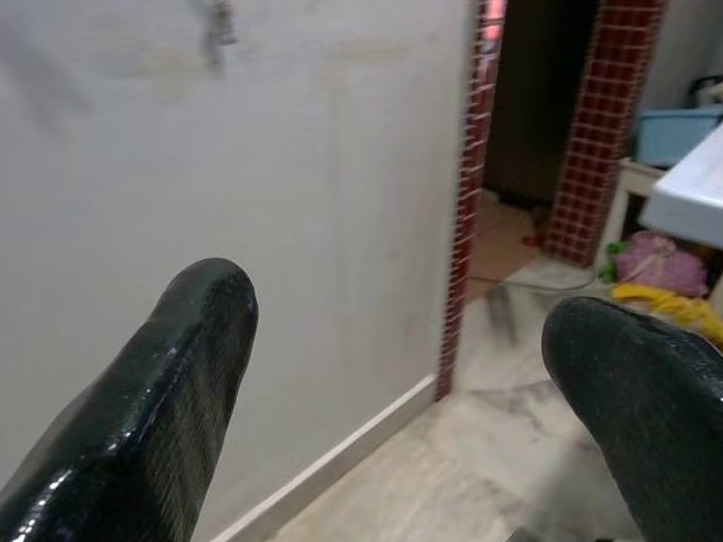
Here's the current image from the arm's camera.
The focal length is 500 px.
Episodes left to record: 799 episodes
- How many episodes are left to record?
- 799 episodes
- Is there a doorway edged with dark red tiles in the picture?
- Yes, there is.
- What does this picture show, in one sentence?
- Two dark gripper fingers frame an indoor scene with a pale wall, a light marbled floor, a doorway bordered by red tiles, and some household items at the right.
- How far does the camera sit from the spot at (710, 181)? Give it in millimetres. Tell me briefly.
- Maybe 535mm.
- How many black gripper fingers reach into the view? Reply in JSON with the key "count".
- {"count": 2}
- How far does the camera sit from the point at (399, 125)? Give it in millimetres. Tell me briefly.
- 822mm, roughly.
